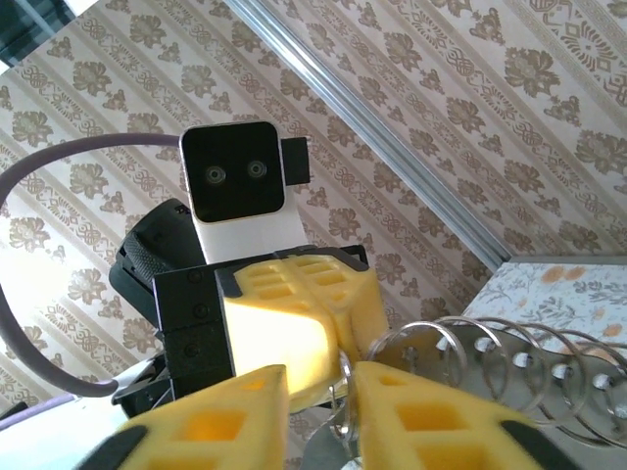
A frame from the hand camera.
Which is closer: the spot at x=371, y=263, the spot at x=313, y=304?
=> spot at x=313, y=304
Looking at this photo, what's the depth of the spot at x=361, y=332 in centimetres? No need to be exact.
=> 10
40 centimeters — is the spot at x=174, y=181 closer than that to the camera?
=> No.
